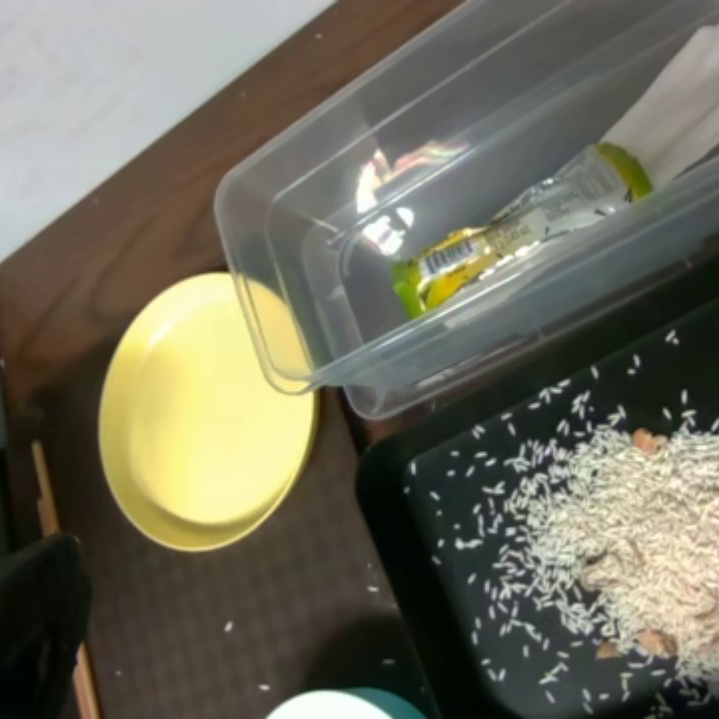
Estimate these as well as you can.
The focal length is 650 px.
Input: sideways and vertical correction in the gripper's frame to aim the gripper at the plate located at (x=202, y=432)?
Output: 13.9 cm to the left, 16.3 cm down
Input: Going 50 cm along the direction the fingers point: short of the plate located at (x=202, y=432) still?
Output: no
